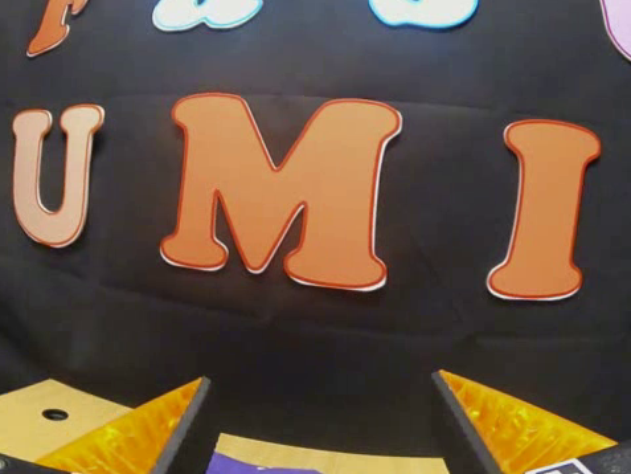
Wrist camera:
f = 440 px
Tell me the depth offset from pixel (545, 460) to pixel (230, 469). (Unit: centimetres) Answer in JSON.
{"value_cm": 51}
So is pixel (201, 80) further from the camera than 100cm, would you say? Answer in JSON.
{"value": false}
How much distance separates the camera from the black cloth wall near (318, 326)? (Unit: centimetres) Answer in JSON.
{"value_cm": 64}
Could you work out the distance between the black cloth wall near (318, 326) and pixel (173, 318)? (Unit: centimetres) Answer in JSON.
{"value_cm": 25}
In three-dimensional space, how far apart are pixel (118, 182) and pixel (545, 460)? (Unit: centimetres) Answer in JSON.
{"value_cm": 71}
What is the distance between the camera and pixel (21, 360)? (Unit: centimetres) Answer in JSON.
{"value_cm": 80}
In this image, which is closer: pixel (173, 318) or pixel (270, 88)? Answer in JSON.
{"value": "pixel (270, 88)"}
